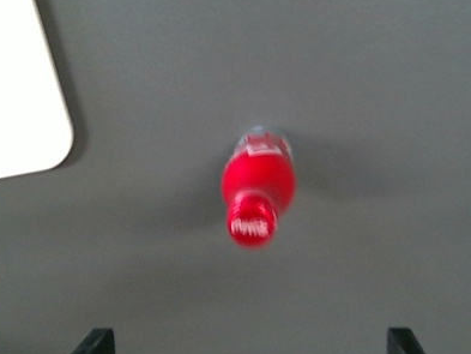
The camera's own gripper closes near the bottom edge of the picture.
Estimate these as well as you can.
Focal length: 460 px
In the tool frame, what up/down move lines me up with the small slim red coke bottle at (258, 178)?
1.3 inches up
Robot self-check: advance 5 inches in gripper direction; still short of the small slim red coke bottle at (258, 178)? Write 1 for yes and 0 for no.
1
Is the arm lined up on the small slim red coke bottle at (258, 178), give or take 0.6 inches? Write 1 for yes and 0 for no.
0
